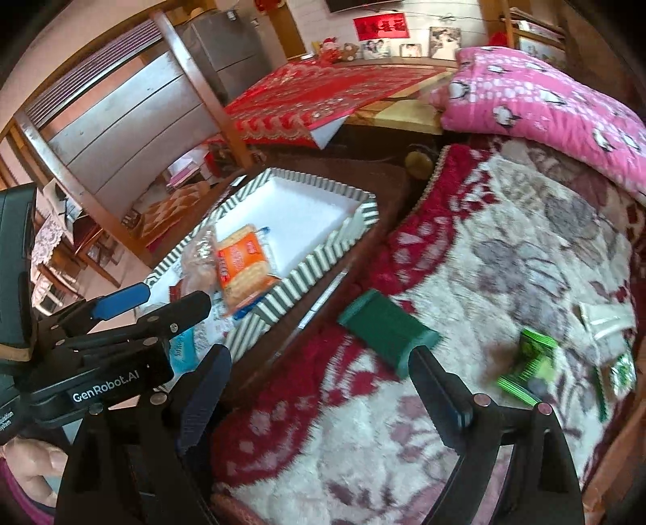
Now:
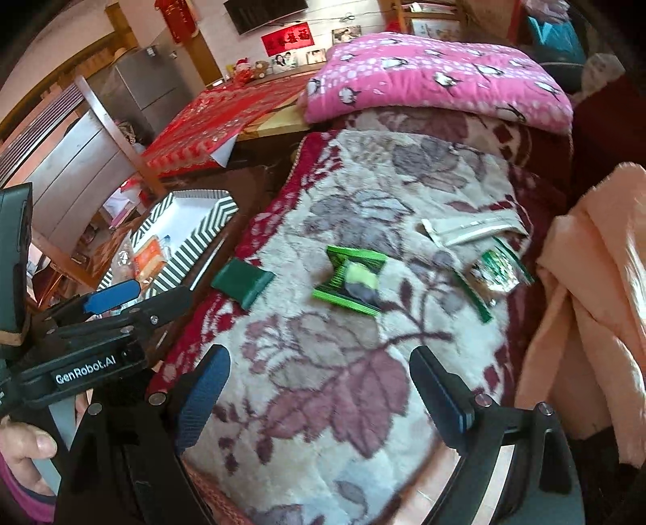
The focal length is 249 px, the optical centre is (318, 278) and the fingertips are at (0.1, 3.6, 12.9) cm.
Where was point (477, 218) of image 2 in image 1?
[615, 312]
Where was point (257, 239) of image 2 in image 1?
[406, 271]
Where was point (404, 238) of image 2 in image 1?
[570, 323]
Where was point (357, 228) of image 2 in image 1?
[533, 300]
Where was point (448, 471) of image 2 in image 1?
out of view
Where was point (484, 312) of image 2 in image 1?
[603, 412]
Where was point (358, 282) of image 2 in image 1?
[541, 377]
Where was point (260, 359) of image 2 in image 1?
[415, 445]
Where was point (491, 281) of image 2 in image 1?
[617, 387]
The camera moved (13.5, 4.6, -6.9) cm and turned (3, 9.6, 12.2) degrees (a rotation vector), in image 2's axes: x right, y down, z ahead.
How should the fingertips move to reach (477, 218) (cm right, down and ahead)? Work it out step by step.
In image 1: (615, 312)
Lens distortion: too large to triangulate
Depth ≈ 24.3 cm
Right of the camera ≈ 18.7 cm
Down from the camera ≈ -7.1 cm
Offset = (right, down, depth) - fingertips = (18.7, -7.1, 24.3) - (0.1, 3.6, 12.9) = (18.6, -10.7, 11.4) cm
Between the fingers? no
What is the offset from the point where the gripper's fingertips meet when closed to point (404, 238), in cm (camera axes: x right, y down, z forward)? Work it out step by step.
In image 1: (570, 323)
Lens distortion: too large to triangulate
Depth ≈ 25.2 cm
Right of the camera ≈ 9.2 cm
Down from the camera ≈ -4.4 cm
Offset = (right, down, depth) - fingertips = (9.2, -4.4, 25.2) - (0.1, 3.6, 12.9) = (9.1, -8.0, 12.3) cm
Between the fingers? no
